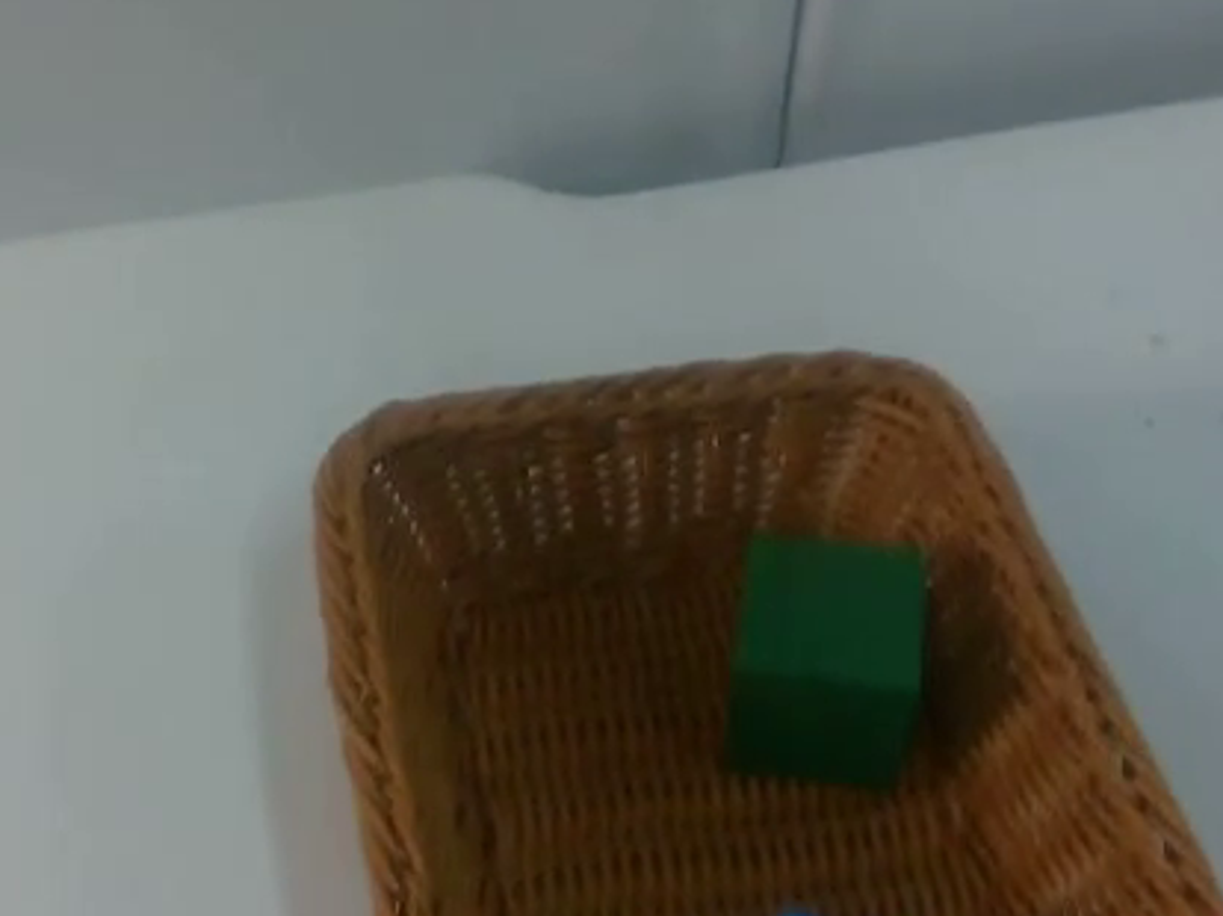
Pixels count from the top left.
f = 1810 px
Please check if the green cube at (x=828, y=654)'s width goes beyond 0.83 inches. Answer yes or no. yes
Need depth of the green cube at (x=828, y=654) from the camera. Approximately 47.5 centimeters.
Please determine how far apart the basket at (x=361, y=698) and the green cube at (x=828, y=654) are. Around 12.3 centimeters, point to point.
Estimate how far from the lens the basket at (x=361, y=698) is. The depth is 46.2 centimeters.
